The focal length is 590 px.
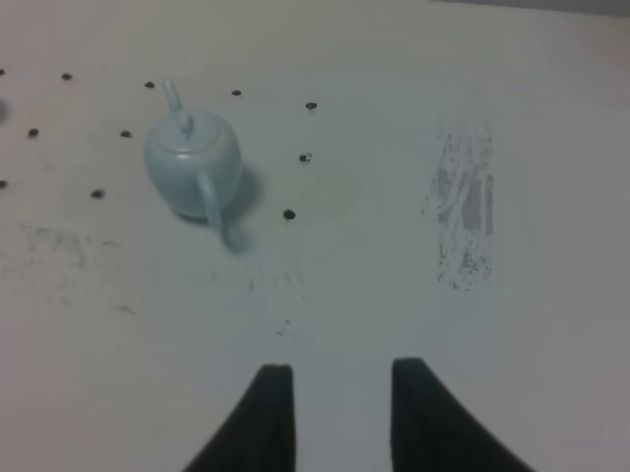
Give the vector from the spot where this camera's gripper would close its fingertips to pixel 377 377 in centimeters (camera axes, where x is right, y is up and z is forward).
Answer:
(3.6, -5.8, 26.4)

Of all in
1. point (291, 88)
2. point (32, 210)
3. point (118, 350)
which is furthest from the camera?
point (291, 88)

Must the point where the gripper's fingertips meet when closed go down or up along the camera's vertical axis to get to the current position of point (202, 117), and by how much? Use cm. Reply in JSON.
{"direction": "up", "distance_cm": 12.0}

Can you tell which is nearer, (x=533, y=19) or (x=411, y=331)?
(x=411, y=331)

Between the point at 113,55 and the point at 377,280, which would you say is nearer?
the point at 377,280

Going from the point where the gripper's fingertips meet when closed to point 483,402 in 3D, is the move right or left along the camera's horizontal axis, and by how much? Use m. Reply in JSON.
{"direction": "right", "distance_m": 0.101}

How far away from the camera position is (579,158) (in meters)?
0.51

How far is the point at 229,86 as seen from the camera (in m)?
0.58

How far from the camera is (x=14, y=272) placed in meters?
0.44

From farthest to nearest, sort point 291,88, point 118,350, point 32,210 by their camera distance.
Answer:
1. point 291,88
2. point 32,210
3. point 118,350

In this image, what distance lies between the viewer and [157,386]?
38.2 cm

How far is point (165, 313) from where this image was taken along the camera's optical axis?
16.42 inches

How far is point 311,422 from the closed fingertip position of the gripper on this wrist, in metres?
0.26

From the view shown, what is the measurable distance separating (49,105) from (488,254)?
0.42 m

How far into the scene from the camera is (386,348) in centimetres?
39.7

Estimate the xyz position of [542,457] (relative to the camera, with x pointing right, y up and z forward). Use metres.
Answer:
(0.134, -0.127, 0.349)

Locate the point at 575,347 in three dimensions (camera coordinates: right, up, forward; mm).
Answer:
(173, -71, 395)

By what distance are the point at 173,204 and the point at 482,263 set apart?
0.770ft

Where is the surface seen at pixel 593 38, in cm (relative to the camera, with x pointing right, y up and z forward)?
(29.2, 21.1, 62.7)

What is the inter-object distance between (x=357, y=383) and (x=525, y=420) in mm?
103

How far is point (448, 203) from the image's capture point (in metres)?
0.48

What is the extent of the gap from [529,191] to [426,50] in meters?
0.21

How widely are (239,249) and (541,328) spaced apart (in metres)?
0.22

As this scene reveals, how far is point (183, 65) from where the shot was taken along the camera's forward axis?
606mm

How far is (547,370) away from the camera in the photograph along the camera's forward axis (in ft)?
1.26

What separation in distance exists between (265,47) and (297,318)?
0.34 m
